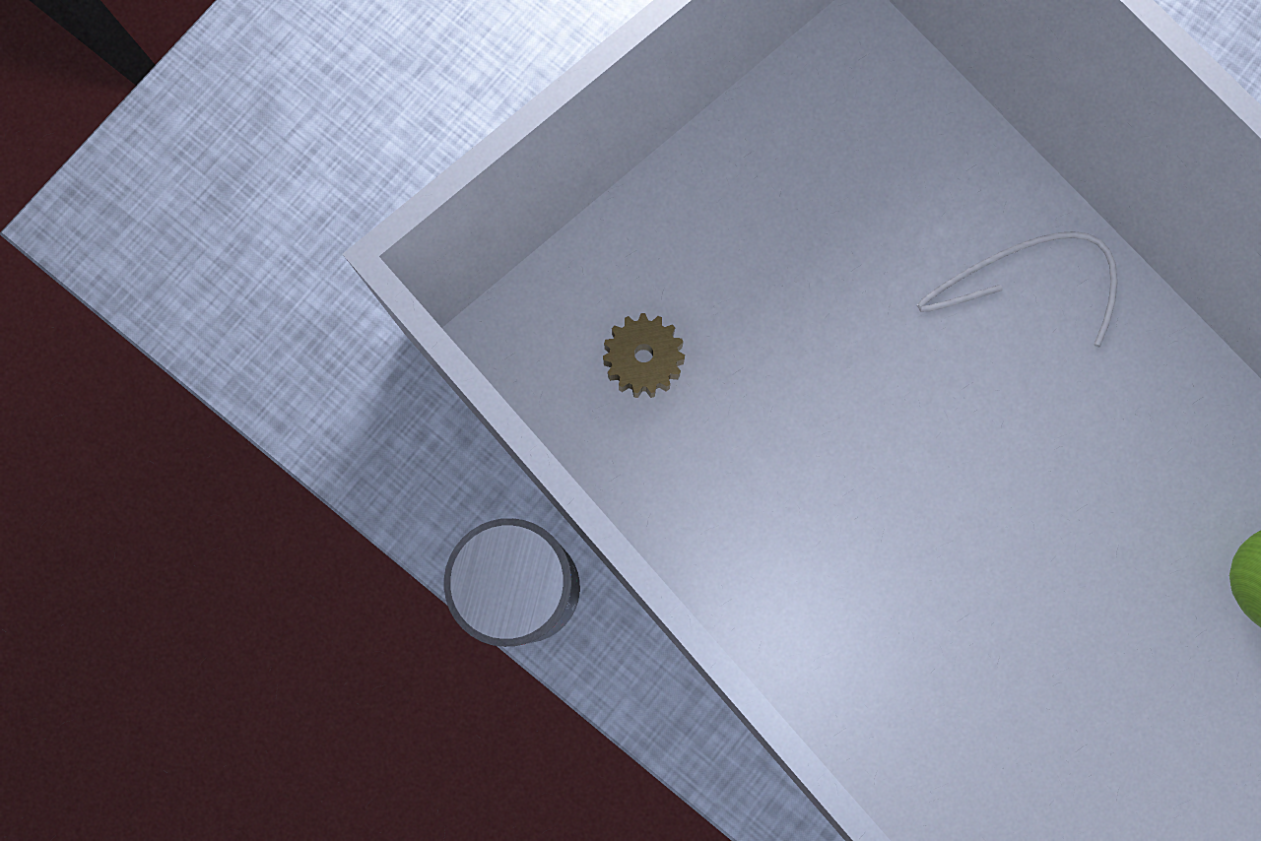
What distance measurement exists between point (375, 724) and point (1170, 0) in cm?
127.9

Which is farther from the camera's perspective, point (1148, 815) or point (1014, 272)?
point (1014, 272)

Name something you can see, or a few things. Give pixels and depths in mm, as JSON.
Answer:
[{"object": "gear", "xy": [649, 342], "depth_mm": 744}]

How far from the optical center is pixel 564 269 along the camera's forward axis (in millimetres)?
769

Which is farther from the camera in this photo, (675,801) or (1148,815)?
(675,801)

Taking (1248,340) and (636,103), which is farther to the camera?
(1248,340)

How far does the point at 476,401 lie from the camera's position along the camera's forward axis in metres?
0.58

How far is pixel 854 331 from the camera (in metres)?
0.76

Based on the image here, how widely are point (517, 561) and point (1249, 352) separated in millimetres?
475

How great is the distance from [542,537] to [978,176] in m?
0.38

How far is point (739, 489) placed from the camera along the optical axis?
746 millimetres

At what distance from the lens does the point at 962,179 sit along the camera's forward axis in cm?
77.9

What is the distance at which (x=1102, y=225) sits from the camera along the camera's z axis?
30.49 inches

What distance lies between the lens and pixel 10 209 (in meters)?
1.74

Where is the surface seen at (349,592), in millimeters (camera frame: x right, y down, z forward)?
(-385, 236, 1648)

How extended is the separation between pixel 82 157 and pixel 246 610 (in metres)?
0.98

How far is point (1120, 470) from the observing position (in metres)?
0.75

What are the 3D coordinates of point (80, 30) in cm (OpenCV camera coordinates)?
(-75.0, -53.3, 164.1)
